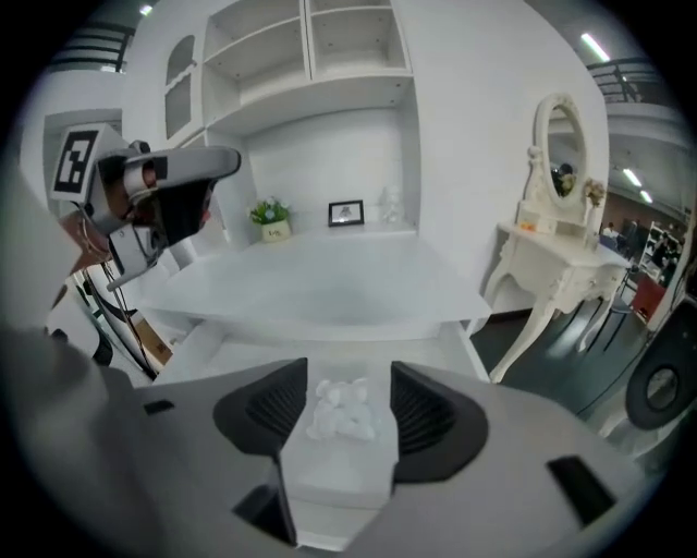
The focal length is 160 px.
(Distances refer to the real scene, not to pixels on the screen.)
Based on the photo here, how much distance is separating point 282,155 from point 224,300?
658 mm

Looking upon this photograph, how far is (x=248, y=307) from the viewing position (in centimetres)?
27.6

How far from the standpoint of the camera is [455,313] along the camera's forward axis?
0.215 m

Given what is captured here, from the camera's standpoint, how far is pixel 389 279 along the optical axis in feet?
1.021

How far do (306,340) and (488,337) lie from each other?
132.0 centimetres

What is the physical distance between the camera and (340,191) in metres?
0.667

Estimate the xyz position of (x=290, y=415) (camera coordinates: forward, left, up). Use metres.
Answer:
(0.074, 0.034, -0.077)

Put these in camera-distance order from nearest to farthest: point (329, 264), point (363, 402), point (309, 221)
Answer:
point (363, 402) < point (329, 264) < point (309, 221)

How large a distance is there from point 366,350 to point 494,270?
907mm

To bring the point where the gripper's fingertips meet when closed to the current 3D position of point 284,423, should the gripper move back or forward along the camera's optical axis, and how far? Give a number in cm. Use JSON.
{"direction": "back", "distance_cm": 3.8}

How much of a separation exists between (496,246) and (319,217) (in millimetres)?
961

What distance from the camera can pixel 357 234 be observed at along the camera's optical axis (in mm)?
555

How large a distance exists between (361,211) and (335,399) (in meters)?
0.655

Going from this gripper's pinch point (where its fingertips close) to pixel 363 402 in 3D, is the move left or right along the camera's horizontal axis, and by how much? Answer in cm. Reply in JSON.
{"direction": "right", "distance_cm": 2.5}

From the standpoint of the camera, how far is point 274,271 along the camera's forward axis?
1.296 ft

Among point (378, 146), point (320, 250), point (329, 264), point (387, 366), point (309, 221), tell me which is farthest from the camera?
point (309, 221)

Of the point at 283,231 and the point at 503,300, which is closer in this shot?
the point at 283,231

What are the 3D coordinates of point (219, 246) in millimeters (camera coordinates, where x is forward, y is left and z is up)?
(610, 586, 148)

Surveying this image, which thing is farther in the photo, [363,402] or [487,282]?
[487,282]

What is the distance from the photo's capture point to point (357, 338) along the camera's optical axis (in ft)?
1.109

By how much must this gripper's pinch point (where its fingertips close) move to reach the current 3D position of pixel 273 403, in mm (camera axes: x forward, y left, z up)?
(-45, 29, -5)

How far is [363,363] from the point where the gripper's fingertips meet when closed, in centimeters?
22.5

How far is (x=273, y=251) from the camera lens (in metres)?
0.536

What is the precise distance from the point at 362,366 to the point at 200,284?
49.7 cm

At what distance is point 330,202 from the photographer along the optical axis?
695mm

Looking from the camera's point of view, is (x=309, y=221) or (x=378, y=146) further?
(x=309, y=221)

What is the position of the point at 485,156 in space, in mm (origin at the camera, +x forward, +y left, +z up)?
(510, -605, 558)
